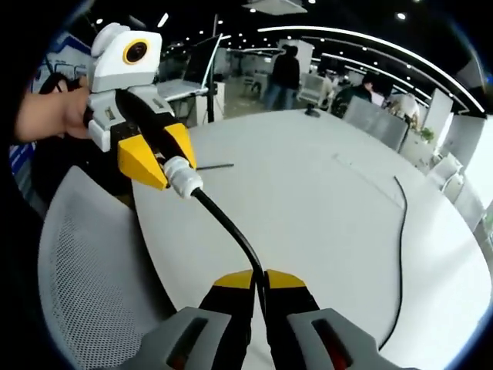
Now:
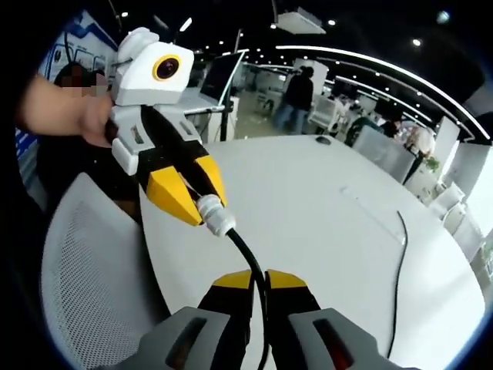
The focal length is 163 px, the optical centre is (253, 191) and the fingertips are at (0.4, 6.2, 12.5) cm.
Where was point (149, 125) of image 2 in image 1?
[122, 104]
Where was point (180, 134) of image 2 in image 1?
[152, 108]
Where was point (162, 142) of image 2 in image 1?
[133, 117]
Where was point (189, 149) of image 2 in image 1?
[160, 120]
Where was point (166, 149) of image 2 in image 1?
[138, 122]
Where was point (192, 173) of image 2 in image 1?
[162, 141]
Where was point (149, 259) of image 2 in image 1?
[146, 247]
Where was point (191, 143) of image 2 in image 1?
[162, 115]
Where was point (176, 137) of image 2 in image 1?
[148, 111]
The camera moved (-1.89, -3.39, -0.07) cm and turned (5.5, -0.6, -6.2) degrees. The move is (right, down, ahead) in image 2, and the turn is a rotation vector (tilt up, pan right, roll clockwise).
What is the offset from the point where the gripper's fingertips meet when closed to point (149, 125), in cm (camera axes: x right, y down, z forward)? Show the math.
Match in image 1: (122, 104)
Lens distortion: too large to triangulate
Depth by eye: about 13.1 cm
Right of the camera: about -10.7 cm
Down from the camera: about -6.7 cm
From the fingertips = (right, down, depth) - fingertips = (-10.7, -6.7, 13.1) - (0.4, 6.2, 12.5) = (-11.1, -12.9, 0.6) cm
If I closed now, would that point be between the fingertips? no
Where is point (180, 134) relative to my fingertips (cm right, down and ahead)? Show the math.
Match in image 1: (152, 108)
Lens distortion: too large to triangulate
Depth by eye: about 13.7 cm
Right of the camera: about -6.9 cm
Down from the camera: about -5.4 cm
From the fingertips = (right, down, depth) - fingertips = (-6.9, -5.4, 13.7) - (0.4, 6.2, 12.5) = (-7.3, -11.6, 1.2) cm
If I closed now, would that point be between the fingertips? no
